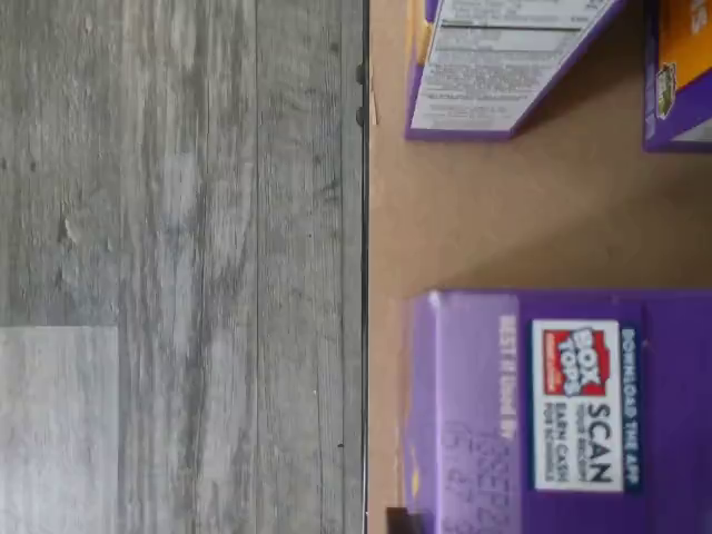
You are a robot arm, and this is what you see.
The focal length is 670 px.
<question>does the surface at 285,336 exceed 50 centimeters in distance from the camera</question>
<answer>No</answer>
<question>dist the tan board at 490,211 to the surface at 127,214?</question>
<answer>approx 20.0 centimeters</answer>
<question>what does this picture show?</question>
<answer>it shows a few purple boxes on a tan surface next to a grey wood-look floor, seen from above.</answer>
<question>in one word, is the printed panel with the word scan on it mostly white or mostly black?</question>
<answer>white</answer>
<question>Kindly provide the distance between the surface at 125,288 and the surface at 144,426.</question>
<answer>Roughly 7.6 centimeters in a straight line.</answer>
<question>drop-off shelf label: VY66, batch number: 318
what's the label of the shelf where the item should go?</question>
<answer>it should go to the shelf labelled VY66.</answer>
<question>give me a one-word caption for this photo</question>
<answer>boxes</answer>
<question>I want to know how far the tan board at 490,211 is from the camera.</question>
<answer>30.1 centimeters.</answer>
